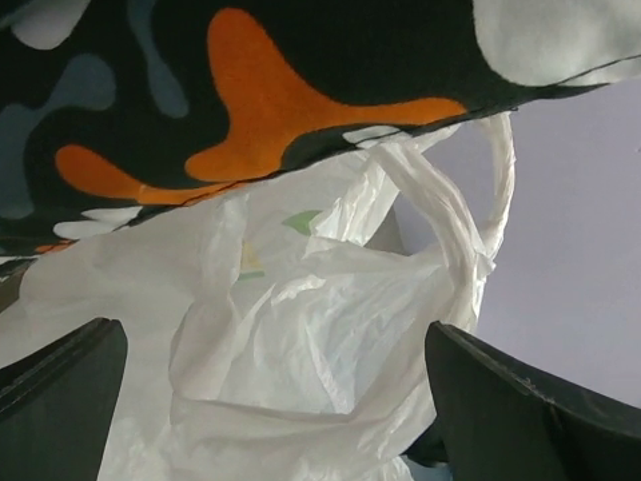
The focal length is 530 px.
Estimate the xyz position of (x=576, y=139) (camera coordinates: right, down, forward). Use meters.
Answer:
(0.320, -0.126, 0.685)

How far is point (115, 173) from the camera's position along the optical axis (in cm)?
10.3

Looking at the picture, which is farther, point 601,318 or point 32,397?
point 601,318

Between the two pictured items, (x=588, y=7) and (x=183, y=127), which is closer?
(x=588, y=7)

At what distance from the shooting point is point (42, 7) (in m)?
0.10

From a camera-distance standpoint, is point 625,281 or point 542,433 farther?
point 625,281

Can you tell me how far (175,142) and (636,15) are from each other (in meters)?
0.07

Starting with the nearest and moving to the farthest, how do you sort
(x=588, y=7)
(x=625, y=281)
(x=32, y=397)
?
(x=588, y=7) < (x=32, y=397) < (x=625, y=281)

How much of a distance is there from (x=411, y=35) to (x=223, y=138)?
35 millimetres

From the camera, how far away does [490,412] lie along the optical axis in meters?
0.10

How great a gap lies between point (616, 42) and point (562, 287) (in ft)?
2.52

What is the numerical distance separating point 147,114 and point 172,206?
3.9cm

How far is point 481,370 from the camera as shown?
0.361 ft

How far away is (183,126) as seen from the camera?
3.54 inches

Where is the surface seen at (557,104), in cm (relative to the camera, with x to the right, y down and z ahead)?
(29.4, -16.8, 68.0)

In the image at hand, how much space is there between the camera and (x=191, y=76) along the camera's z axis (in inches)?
3.32

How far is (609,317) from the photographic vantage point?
2.471 ft

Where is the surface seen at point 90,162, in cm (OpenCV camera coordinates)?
(-4.6, -1.6, 10.2)

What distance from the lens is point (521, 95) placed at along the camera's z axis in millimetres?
82

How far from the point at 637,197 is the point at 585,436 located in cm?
70.7

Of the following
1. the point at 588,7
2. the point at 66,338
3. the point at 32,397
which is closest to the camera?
the point at 588,7

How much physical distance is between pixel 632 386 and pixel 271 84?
868mm

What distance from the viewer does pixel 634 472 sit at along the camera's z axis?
0.208 ft
